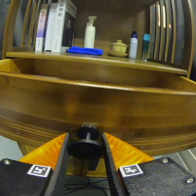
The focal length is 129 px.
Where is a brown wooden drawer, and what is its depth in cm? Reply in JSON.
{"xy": [89, 107], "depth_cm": 14.4}
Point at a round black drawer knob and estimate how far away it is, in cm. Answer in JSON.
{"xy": [85, 148], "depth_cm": 11.4}
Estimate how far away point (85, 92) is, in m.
0.139
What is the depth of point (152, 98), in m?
0.134
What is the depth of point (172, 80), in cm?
32.9
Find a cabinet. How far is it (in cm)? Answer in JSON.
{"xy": [50, 56], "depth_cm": 30.3}
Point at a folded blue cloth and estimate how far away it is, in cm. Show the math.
Position in the image: (84, 50)
Edges: (68, 49), (103, 52)
Size in the image = sqrt((103 - 68)**2 + (52 - 49)**2) = 35 px
Actual size ~ 13.8 cm
Depth = focal length * actual size / size in the image = 129 * 13.8 / 35 = 50.9 cm
